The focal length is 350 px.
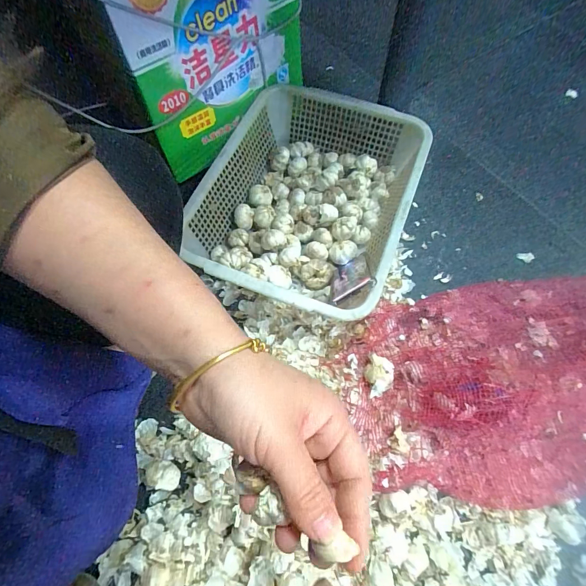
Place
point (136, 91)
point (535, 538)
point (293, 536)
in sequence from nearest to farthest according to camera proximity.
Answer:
point (293, 536), point (535, 538), point (136, 91)

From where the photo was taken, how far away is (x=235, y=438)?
178mm

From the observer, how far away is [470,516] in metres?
0.55

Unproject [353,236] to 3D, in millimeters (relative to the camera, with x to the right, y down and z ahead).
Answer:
(122, -116, 718)

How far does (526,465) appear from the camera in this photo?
560 millimetres

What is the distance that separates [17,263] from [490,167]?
0.94 m

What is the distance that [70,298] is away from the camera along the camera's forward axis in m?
0.21

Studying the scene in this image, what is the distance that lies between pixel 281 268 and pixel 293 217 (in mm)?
131

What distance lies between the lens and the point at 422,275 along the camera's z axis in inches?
28.58

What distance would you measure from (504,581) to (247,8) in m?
1.03

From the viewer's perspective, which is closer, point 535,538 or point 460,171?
point 535,538

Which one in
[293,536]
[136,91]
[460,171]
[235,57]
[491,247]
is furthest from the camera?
[460,171]

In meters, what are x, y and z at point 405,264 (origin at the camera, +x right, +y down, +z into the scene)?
(0.231, -0.060, 0.730)

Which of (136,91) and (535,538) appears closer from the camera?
(535,538)

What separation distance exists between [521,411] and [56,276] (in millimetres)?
611

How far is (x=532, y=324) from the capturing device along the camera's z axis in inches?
26.30

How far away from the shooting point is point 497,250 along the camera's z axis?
74.6 centimetres

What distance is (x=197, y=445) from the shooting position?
0.57 metres

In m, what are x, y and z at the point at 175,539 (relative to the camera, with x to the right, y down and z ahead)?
(-0.171, 0.358, 0.512)

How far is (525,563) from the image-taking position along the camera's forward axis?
525 millimetres

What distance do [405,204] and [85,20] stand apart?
57.5cm

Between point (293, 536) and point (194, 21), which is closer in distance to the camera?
point (293, 536)

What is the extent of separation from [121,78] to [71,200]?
0.51 meters
